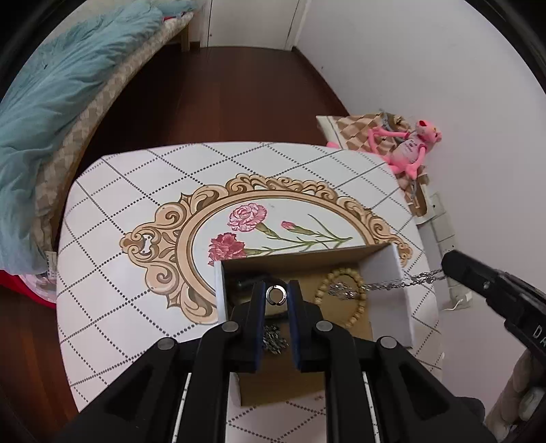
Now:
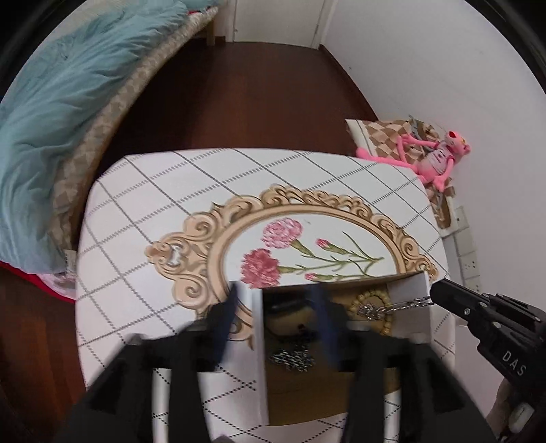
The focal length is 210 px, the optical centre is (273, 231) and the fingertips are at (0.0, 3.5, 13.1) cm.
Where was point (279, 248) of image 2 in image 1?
[245, 231]
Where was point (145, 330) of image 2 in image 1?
[120, 319]
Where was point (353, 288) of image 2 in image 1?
[322, 268]
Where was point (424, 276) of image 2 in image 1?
[392, 249]
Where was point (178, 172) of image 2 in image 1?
[149, 168]
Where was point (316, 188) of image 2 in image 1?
[280, 175]
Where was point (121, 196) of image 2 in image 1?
[97, 193]
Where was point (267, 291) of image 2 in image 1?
[229, 267]
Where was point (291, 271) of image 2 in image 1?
[258, 253]
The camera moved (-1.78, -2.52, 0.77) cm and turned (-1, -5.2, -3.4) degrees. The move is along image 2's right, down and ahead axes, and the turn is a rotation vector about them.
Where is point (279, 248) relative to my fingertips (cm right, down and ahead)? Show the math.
Same point in image 1: (245, 231)
Lens distortion: small
Corrected for the turn = (245, 231) rotated by (1, 5.2, 3.4) degrees = (264, 226)
Disparity in y = 226 − 248 = -22 px
Pixels from centre = 226 − 231 = -5 px
Depth = (focal length × move down − pixels from centre × move ahead) / disparity = (210 × (-2.52) − (-5) × 0.77) / (-22) = (-529.2 − (-3.85)) / (-22) = -525.35 / (-22) = 23.9 cm
Right of the camera = (x − centre x) × depth / focal length = (279 − 273) × 23.9 / 210 = 0.7 cm
Down from the camera = (y − centre y) × depth / focal length = (248 − 231) × 23.9 / 210 = 1.9 cm
Offset = (right, down, depth) − fingertips = (0.7, 1.9, 23.9) − (0.0, 3.5, 13.1) = (0.7, -1.6, 10.8) cm
If I closed now, would that point be between the fingertips? no
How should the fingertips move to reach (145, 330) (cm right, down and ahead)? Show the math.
Same point in image 1: (120, 319)
Lens distortion: too large to triangulate
Estimated depth ≈ 18.5 cm
Right of the camera ≈ -14.4 cm
Down from the camera ≈ 11.2 cm
Offset = (right, down, depth) − fingertips = (-14.4, 11.2, 18.5) − (0.0, 3.5, 13.1) = (-14.4, 7.7, 5.4) cm
If I closed now, would that point be between the fingertips? no
